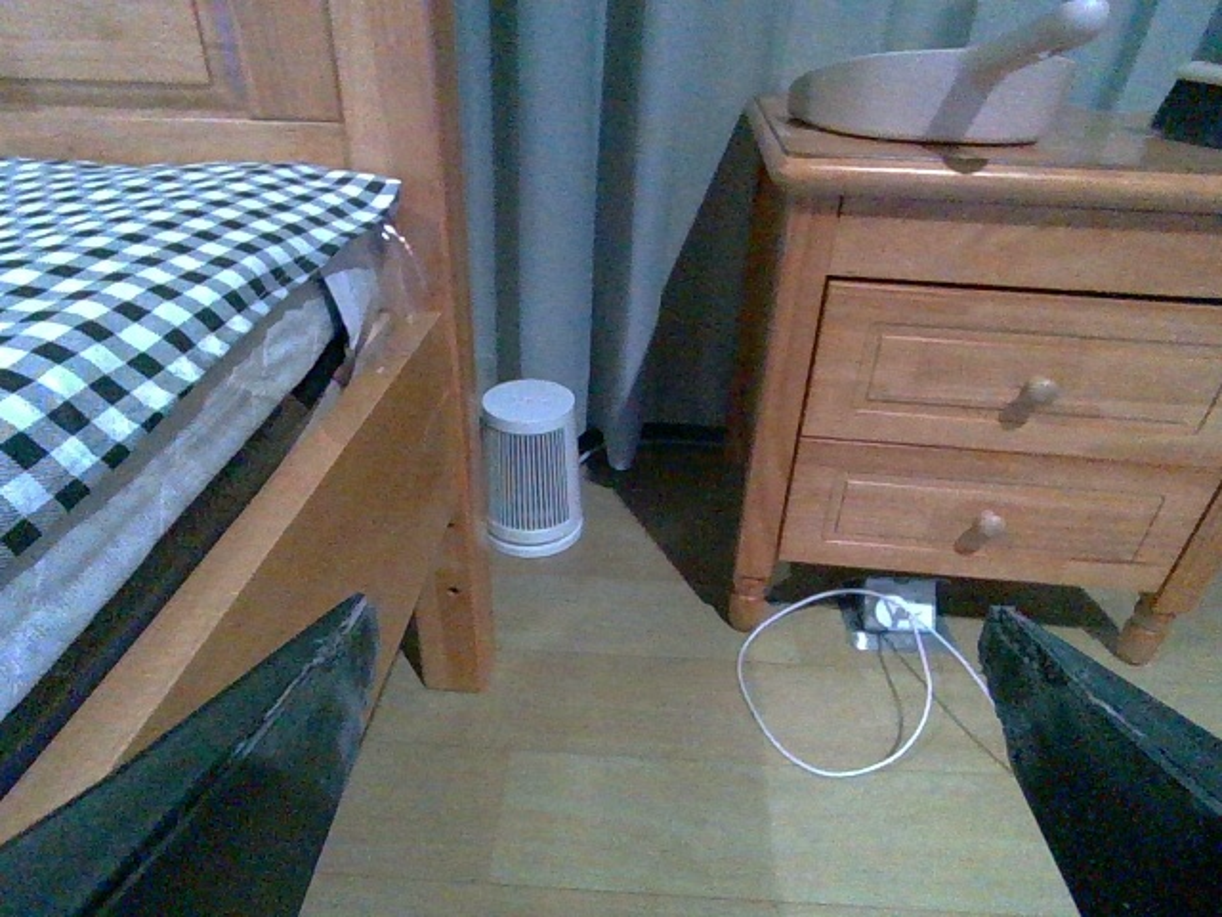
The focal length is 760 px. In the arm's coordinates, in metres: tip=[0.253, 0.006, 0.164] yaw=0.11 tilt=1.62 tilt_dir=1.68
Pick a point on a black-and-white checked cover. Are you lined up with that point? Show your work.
Black-and-white checked cover: pixel (134, 287)
Spot straight below the gripper: below the image
Error right in the image ≈ -0.187 m
Error up in the image ≈ 0.205 m
Image right, in the arm's axes = (cos(yaw), sin(yaw)) = (cos(0.11), sin(0.11)) = (0.994, 0.110)
Image up, in the arm's axes = (-sin(yaw), cos(yaw)) = (-0.110, 0.994)
Move = error right · image right + error up · image up = -0.187 · (0.994, 0.110) + 0.205 · (-0.110, 0.994) = (-0.208, 0.183) m
Goal = tip + move = (0.253, 0.006) + (-0.208, 0.183) = (0.045, 0.189) m
Length of the move = √((-0.208)² + 0.183²) = 0.277 m
Lined up (within 0.02 m)? 0.277 ≥ 0.02, so no
